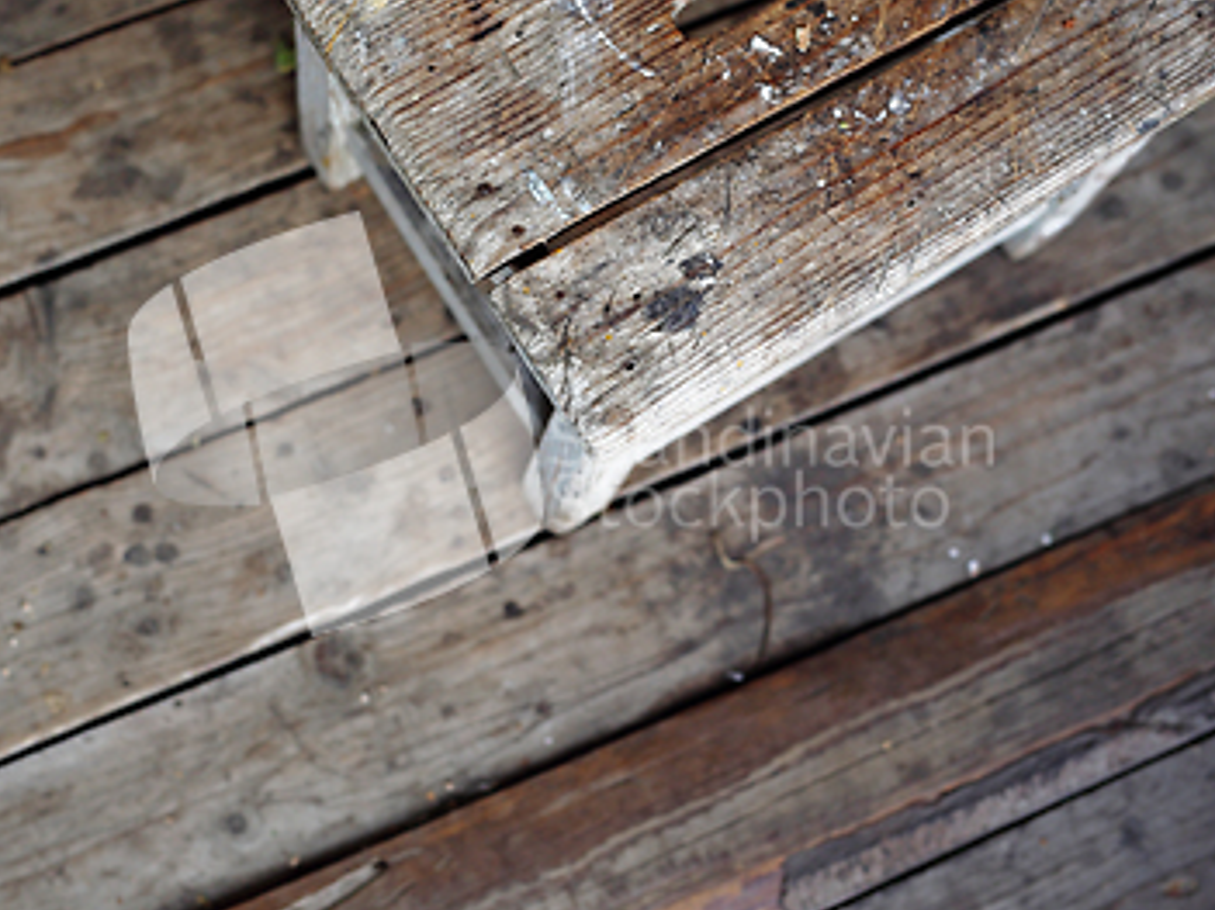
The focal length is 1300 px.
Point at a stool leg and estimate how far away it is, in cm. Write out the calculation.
Pixel: (327, 119)
Endpoints: (299, 25), (344, 185)
Size in the image = sqrt((344 - 299)^2 + (185 - 25)^2) = 166 px
Real size: about 10.0 cm
Depth = focal length * real size / size in the image = 1300 * 10.0 / 166 = 78.3 cm
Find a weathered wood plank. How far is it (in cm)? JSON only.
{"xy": [877, 188], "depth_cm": 61.0}
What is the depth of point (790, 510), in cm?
86.6
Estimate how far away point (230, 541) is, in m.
0.84
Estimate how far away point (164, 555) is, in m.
0.83
